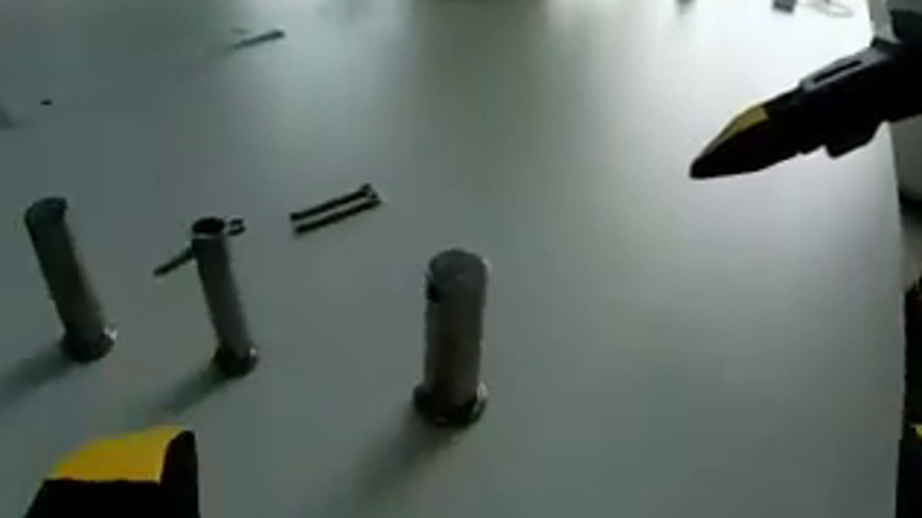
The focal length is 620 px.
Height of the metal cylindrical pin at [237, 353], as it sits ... 0.06 m
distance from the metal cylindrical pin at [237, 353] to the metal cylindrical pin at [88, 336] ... 0.07 m
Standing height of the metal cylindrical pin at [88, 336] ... 0.07 m
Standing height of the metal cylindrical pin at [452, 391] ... 0.07 m
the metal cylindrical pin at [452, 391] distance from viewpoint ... 0.20 m
